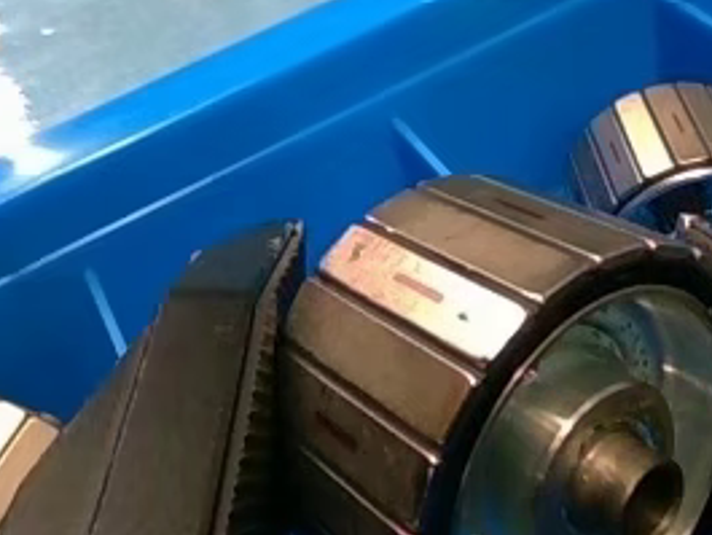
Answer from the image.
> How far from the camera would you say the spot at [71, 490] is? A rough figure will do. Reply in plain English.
Estimated at 3 in.
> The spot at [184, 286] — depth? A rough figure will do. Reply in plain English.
About 3 in.
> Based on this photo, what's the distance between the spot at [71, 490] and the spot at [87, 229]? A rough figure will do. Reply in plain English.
Estimated: 4 in.
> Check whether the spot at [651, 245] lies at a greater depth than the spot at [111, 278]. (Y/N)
N.
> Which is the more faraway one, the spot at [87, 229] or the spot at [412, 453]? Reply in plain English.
The spot at [87, 229] is farther.
